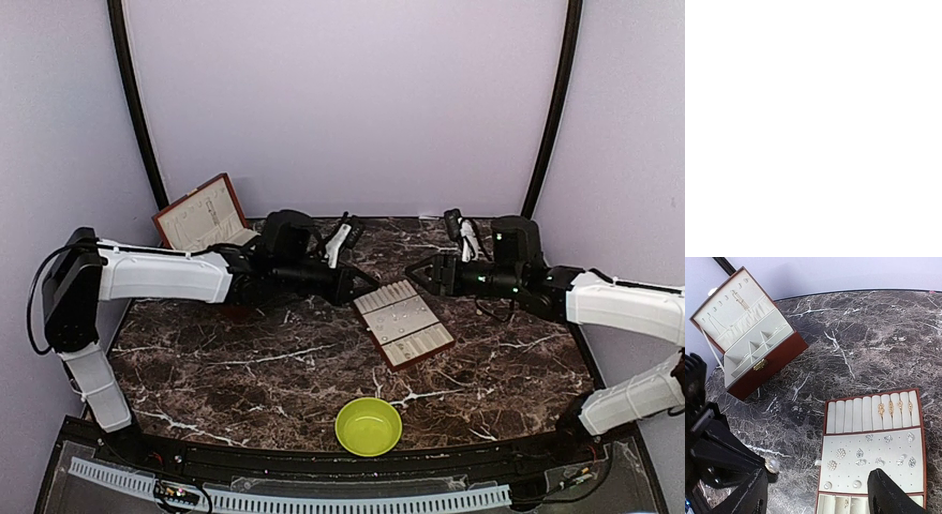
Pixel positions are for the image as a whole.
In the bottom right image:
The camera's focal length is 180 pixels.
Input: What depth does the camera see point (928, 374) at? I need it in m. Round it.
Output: Approx. 0.27m.
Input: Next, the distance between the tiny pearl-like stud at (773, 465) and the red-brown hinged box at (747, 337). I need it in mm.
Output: Approx. 473mm.
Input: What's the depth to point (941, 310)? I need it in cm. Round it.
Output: Approx. 31cm.
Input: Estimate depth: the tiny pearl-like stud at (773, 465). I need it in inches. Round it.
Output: Approx. 6in.
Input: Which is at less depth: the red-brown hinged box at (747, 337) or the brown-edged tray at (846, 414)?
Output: The brown-edged tray.
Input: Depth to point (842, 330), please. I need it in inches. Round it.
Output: Approx. 16in.
